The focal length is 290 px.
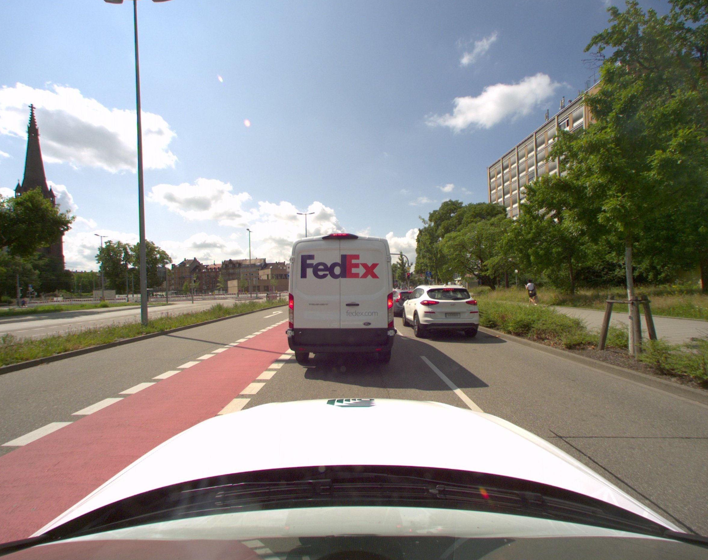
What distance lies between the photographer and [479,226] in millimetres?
29914

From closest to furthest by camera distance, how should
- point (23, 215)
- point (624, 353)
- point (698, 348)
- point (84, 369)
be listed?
1. point (698, 348)
2. point (84, 369)
3. point (624, 353)
4. point (23, 215)

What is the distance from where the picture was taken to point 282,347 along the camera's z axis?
24.9 ft

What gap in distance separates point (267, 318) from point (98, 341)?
309 inches

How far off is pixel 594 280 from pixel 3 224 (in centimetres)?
4796

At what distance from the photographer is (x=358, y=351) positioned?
514 centimetres

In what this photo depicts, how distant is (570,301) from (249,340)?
55.0 feet

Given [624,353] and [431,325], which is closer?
[624,353]

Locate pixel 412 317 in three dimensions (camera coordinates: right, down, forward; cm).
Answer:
(200, 129, 1002)

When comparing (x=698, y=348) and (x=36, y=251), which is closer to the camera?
(x=698, y=348)

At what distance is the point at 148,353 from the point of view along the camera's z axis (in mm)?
6850

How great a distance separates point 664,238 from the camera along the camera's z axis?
1373 cm

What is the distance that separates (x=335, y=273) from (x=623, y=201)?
5973 millimetres

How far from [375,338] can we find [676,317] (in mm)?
11752

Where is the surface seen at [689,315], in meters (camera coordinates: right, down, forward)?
(11.37, 1.20, 10.17)

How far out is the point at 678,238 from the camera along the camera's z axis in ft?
42.8

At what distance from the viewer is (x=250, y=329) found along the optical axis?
11198 millimetres

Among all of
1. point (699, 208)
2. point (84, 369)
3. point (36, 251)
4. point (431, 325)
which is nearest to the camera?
point (84, 369)

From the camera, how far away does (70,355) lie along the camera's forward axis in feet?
21.4

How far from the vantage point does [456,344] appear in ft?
25.8

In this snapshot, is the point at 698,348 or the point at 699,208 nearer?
the point at 698,348

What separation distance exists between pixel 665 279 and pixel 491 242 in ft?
42.2

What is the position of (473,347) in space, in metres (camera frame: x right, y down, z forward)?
(3.05, 1.71, 7.48)
